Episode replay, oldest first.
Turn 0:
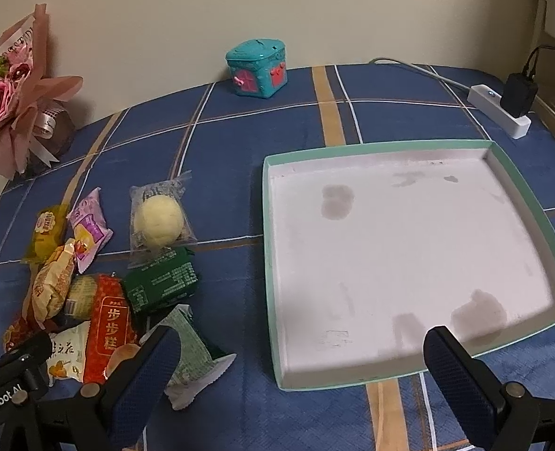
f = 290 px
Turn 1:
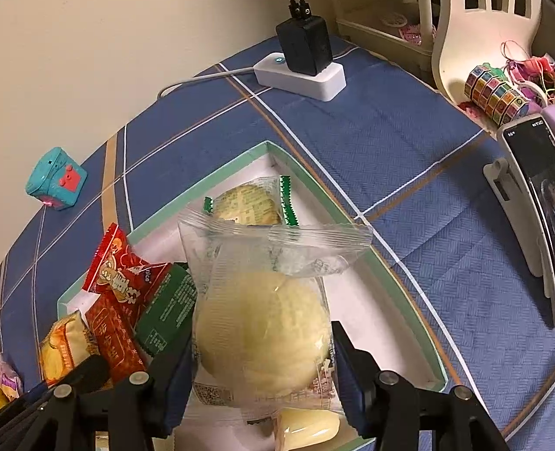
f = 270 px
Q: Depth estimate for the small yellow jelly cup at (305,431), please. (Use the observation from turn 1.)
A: 0.11 m.
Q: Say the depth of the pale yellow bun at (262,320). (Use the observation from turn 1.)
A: 0.09 m.
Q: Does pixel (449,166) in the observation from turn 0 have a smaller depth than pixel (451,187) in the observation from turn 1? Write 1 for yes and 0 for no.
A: 0
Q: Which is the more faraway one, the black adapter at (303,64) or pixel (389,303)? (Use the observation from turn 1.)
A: The black adapter at (303,64).
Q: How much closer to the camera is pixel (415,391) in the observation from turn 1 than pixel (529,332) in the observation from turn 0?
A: 0.11 m.
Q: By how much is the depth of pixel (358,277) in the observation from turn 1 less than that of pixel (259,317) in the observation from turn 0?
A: 0.06 m.
